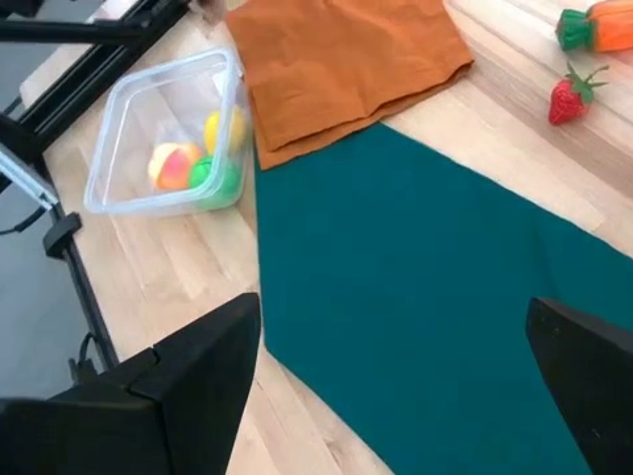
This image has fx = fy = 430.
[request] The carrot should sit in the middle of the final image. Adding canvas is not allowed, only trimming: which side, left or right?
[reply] Left.
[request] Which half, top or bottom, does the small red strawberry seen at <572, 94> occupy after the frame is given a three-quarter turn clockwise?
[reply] Top.
